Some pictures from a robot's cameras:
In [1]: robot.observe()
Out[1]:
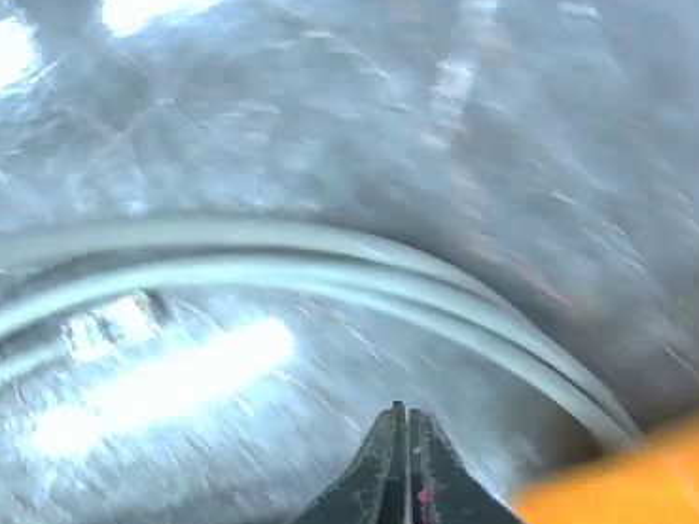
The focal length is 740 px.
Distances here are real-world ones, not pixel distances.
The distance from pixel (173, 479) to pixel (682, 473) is 15 cm.
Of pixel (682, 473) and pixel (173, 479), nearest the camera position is pixel (682, 473).
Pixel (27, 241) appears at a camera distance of 21 cm.
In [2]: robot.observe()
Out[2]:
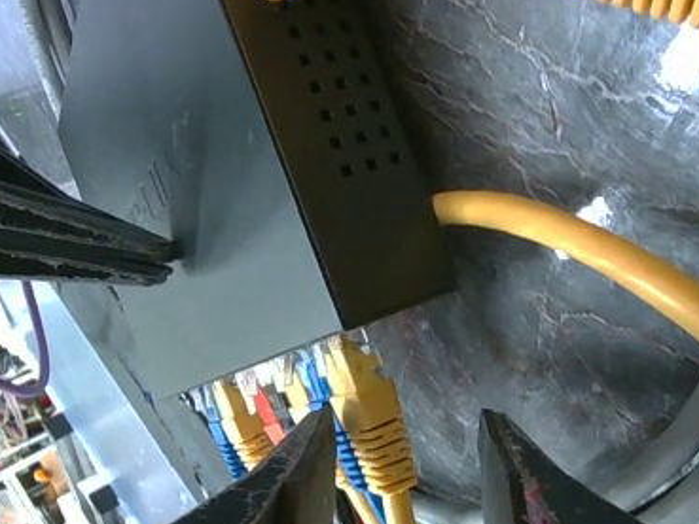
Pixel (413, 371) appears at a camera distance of 19 cm.
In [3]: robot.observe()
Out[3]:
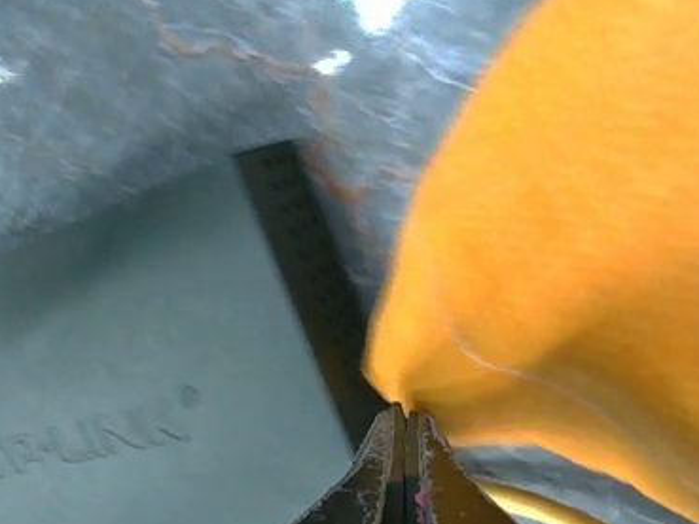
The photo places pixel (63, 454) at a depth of 19 cm.
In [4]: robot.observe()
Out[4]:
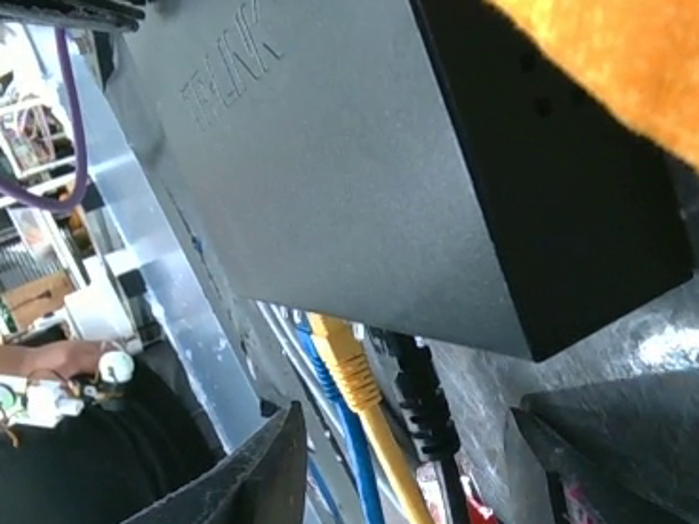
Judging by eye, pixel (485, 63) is 8 cm from the camera.
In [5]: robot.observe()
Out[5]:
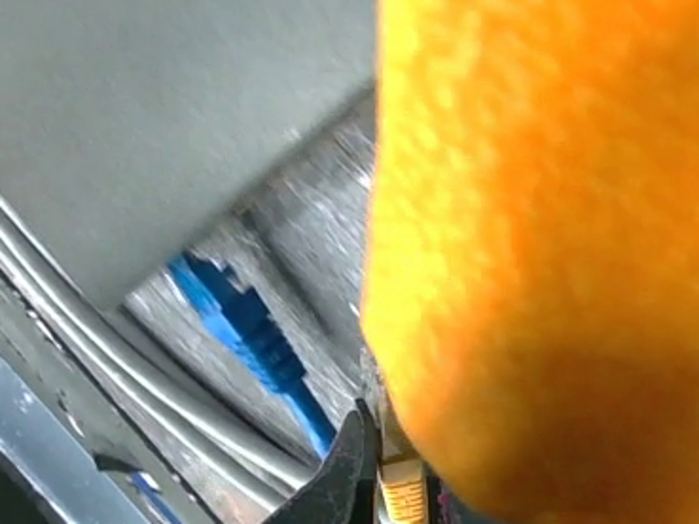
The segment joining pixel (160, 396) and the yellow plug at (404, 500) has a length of 13 cm.
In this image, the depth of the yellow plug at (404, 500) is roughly 12 cm.
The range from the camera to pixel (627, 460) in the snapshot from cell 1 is 20 cm.
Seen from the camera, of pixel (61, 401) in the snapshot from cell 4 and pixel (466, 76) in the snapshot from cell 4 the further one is pixel (61, 401) in the snapshot from cell 4.
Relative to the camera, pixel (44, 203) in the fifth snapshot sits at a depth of 15 cm.
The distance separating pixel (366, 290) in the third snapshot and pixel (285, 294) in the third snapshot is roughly 3 cm.
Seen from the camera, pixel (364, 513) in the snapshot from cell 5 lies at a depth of 9 cm.
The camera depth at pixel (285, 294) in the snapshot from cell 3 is 15 cm.
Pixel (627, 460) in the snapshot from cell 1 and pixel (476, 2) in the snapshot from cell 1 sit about 13 cm from each other.
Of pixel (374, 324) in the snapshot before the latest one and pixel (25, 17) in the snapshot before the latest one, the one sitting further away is pixel (25, 17) in the snapshot before the latest one.
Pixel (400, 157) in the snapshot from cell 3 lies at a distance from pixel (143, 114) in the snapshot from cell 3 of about 6 cm.
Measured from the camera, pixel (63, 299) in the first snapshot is 21 cm away.
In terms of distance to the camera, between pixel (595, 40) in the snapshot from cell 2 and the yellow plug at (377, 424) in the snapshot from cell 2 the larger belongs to the yellow plug at (377, 424) in the snapshot from cell 2.
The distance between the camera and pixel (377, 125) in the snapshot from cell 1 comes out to 20 cm.
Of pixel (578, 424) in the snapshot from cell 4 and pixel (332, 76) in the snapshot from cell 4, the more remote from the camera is pixel (578, 424) in the snapshot from cell 4.
